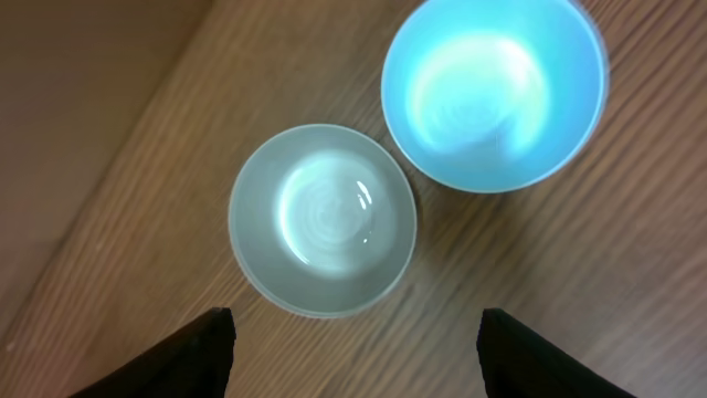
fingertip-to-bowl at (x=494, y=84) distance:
209 millimetres
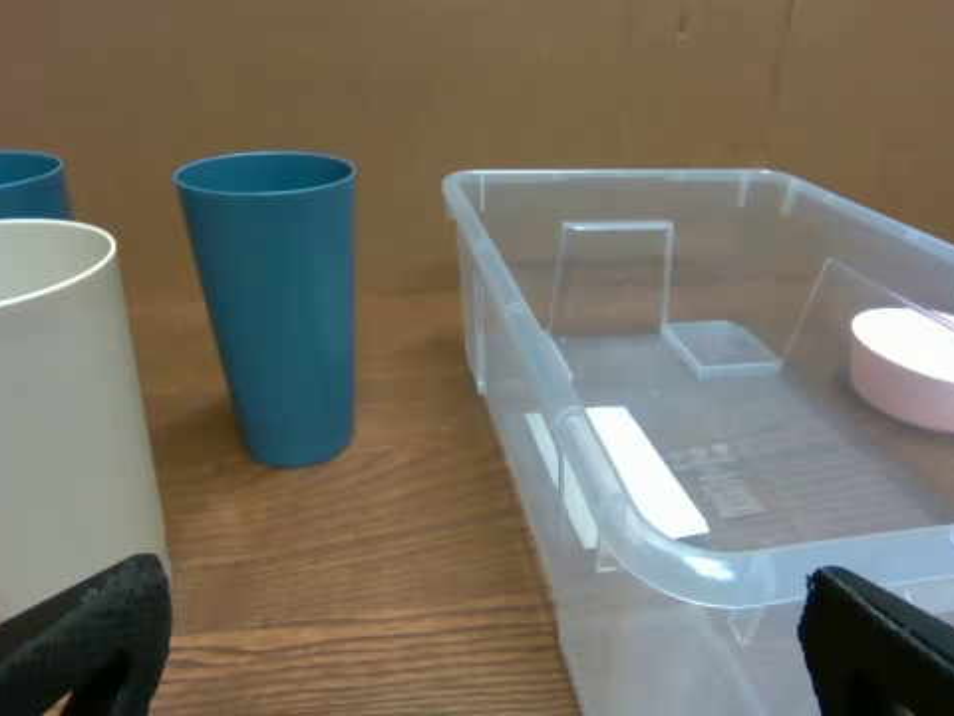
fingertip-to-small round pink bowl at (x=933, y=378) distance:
377 millimetres
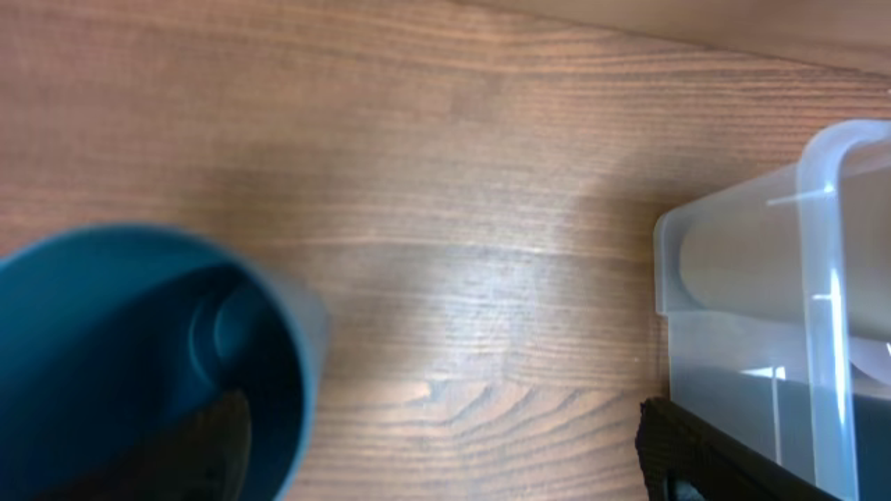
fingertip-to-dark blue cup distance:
172 millimetres
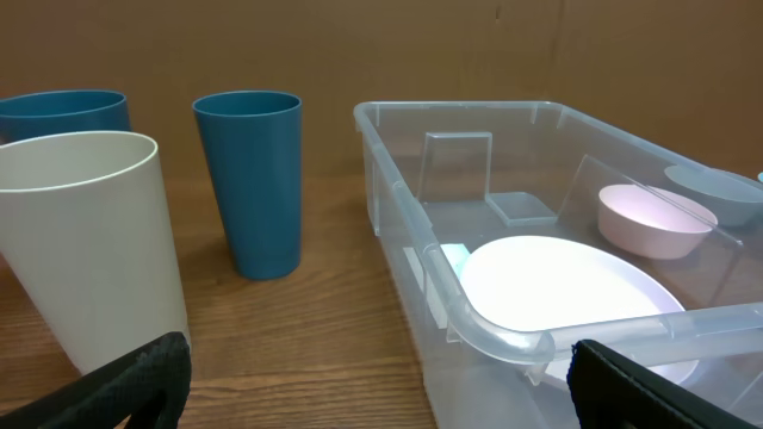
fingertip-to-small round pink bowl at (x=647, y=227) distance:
377 millimetres
